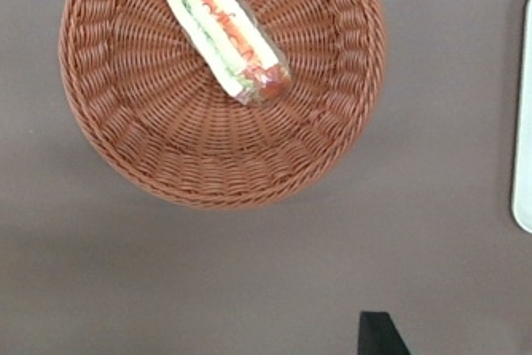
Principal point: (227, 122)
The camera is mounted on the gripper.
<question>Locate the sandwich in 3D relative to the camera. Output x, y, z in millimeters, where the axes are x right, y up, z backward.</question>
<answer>(-3, 74, -507)</answer>
